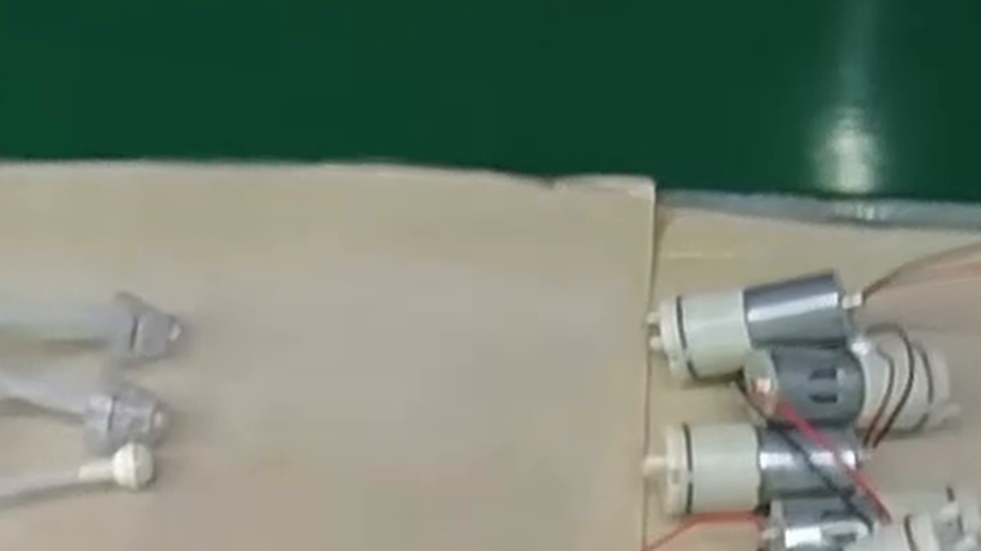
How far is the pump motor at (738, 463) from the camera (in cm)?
39.3
